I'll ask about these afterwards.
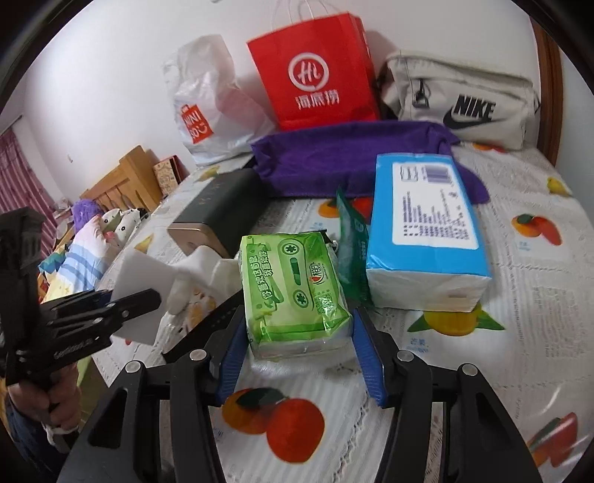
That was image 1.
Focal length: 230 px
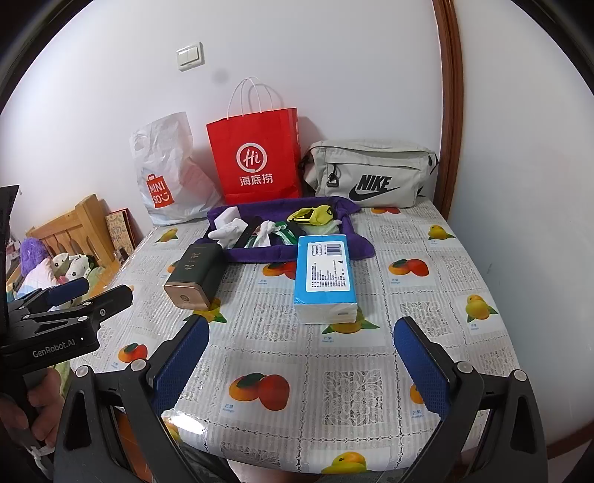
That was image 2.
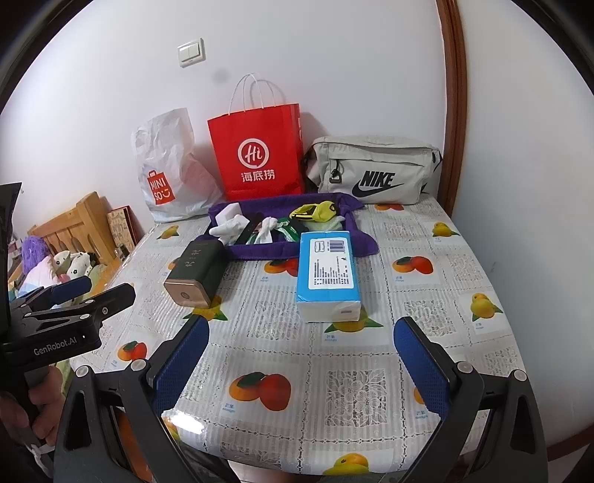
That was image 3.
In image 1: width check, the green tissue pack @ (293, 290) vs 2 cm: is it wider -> Yes.
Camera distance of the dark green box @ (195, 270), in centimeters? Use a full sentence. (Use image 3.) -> The depth at the dark green box @ (195, 270) is 36.2 cm.
